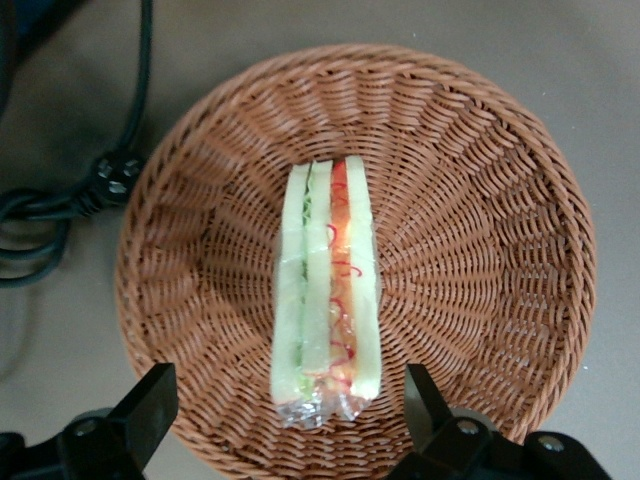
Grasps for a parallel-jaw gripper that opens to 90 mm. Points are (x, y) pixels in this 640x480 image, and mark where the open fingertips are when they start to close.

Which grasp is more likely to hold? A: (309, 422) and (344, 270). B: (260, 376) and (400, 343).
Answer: B

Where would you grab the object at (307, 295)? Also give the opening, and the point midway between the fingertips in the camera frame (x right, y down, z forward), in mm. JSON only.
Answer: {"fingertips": [[238, 322], [414, 323]], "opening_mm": 88, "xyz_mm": [2, 39, 193]}

